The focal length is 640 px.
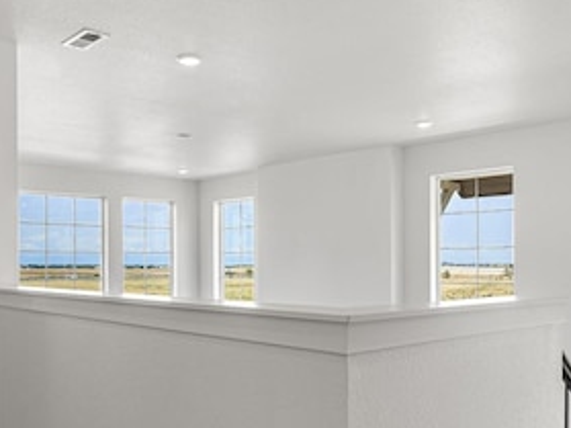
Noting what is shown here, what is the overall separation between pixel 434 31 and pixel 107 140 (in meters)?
4.22

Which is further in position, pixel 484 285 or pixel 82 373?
pixel 484 285

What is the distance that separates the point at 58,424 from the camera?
2937 mm

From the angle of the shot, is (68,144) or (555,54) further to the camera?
(68,144)

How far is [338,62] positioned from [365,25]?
2.21ft

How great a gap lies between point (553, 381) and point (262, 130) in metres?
4.25

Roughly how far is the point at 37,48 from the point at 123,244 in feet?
19.1

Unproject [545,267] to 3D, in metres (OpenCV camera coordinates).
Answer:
(2.41, 0.51, 5.93)

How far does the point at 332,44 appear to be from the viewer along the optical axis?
392 cm

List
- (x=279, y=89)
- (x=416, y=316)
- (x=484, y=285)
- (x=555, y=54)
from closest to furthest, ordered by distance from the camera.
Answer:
(x=416, y=316) → (x=555, y=54) → (x=279, y=89) → (x=484, y=285)

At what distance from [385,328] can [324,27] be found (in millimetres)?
2276

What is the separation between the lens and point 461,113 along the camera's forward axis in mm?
5642

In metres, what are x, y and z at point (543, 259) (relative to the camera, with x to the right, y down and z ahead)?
(2.40, 0.44, 5.95)

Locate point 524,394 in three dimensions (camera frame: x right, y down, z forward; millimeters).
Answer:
(971, 736, 2539)

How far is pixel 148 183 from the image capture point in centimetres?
973

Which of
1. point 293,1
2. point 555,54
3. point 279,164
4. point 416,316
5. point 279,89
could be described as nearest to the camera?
point 416,316

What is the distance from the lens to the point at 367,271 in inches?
288

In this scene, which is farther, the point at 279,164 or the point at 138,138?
the point at 279,164

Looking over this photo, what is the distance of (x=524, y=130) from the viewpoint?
6186 mm

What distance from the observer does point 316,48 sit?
13.1 ft

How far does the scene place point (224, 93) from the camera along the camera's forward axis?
5051 mm

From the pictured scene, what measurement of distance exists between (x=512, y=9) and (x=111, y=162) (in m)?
6.16

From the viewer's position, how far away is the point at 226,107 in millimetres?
5522
